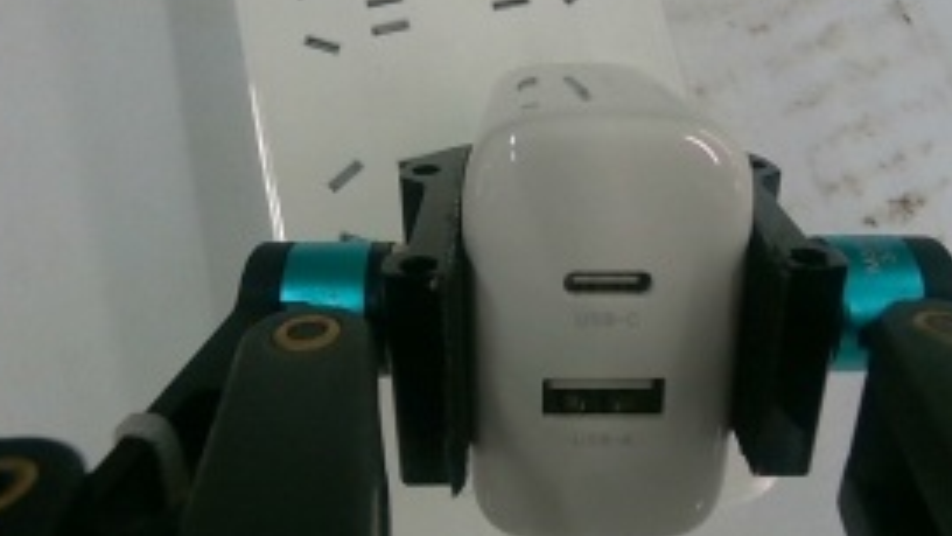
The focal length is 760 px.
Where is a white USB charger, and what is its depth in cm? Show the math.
Pixel: (607, 313)
Endpoints: (474, 303), (740, 303)
Apparent span = 740 - 474 = 266 px
Real span ≈ 3.2 cm
Depth = focal length · real span / apparent span = 760 · 3.2 / 266 = 9.1 cm
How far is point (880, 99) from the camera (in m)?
0.184
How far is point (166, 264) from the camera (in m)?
0.177
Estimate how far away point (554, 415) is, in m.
0.095
